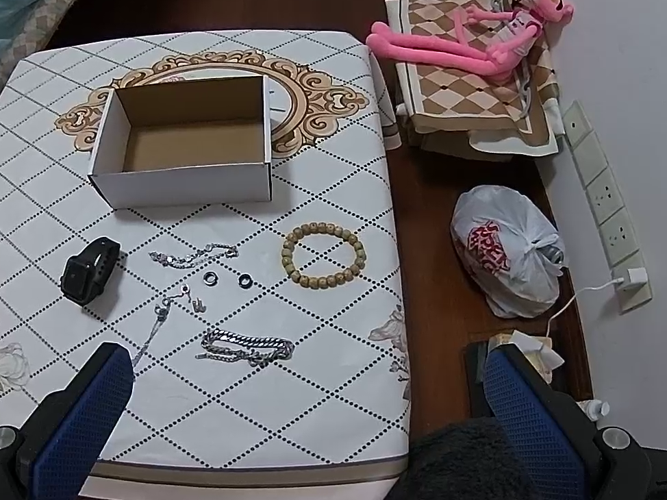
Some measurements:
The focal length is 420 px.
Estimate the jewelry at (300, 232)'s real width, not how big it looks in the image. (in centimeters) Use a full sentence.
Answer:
The width across the jewelry at (300, 232) works out to 8.4 cm.
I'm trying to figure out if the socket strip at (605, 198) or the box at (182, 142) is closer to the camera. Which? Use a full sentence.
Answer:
In the comparison between the socket strip at (605, 198) and the box at (182, 142), the closer to the camera is the box.
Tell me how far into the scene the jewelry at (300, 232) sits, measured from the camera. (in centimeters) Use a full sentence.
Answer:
Measured from the camera, the jewelry at (300, 232) is 43.2 cm away.
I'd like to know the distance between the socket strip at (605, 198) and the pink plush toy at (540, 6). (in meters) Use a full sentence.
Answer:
The actual distance between the socket strip at (605, 198) and the pink plush toy at (540, 6) is close to 0.432 m.
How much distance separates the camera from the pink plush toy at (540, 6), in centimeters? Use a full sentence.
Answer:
The pink plush toy at (540, 6) sits 72.6 cm from the camera.
